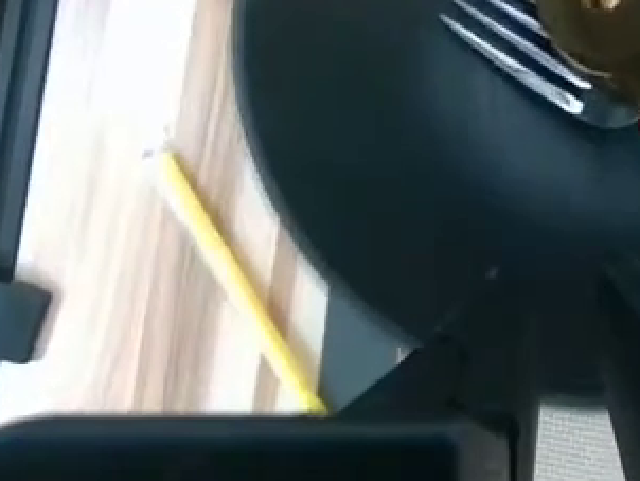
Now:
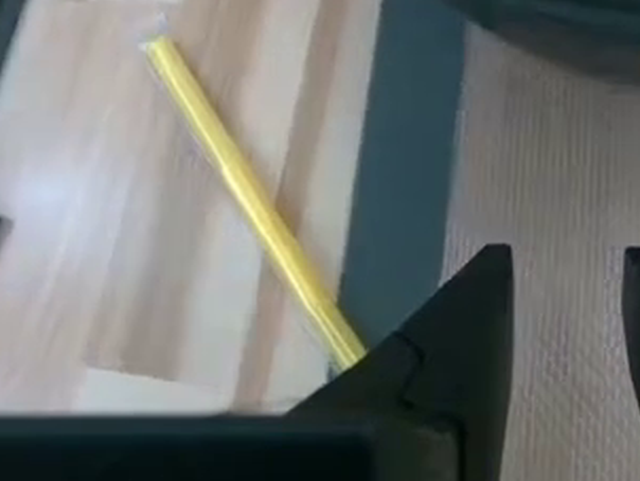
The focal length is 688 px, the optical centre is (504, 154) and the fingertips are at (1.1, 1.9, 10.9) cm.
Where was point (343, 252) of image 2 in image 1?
[320, 351]
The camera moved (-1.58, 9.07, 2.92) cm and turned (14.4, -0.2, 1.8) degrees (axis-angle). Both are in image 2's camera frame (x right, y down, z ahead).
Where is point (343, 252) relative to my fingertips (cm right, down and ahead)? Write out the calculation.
Same point in image 1: (320, 351)
Lens distortion: small
With the camera's turn undone = (320, 351) rotated by (-14.4, 0.2, -1.8) degrees = (311, 564)
Parallax in y = 564 − 252 = 312 px
Pixels from centre = 564 − 154 = 410 px
Depth = (focal length × move down − pixels from centre × move ahead) / parallax = (688 × 9.07 − 410 × 2.92) / 312 = (6240.16 − 1197.2) / 312 = 5042.96 / 312 = 16.2 cm
Right of the camera = (x − centre x) × depth / focal length = (343 − 504) × 16.2 / 688 = -3.8 cm
Down from the camera = (y − centre y) × depth / focal length = (252 − 154) × 16.2 / 688 = 2.3 cm
From the fingertips = (right, down, depth) − fingertips = (-3.8, 2.3, 16.2) − (1.1, 1.9, 10.9) = (-4.9, 0.4, 5.3) cm
Between the fingers? no
